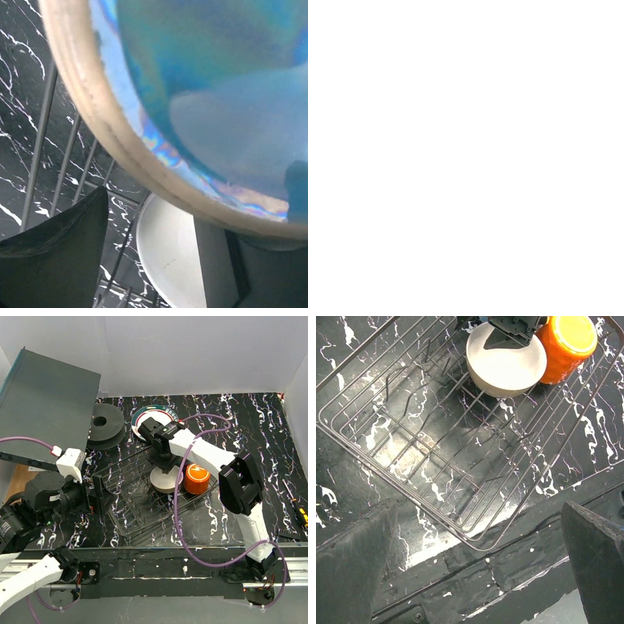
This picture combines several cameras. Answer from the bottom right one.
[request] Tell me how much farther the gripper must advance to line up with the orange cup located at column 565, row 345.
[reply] 0.305m
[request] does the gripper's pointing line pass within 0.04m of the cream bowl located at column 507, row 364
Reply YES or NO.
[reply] NO
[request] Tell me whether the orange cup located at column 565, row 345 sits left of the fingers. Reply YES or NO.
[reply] NO
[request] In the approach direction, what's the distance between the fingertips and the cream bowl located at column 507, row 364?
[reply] 0.273m
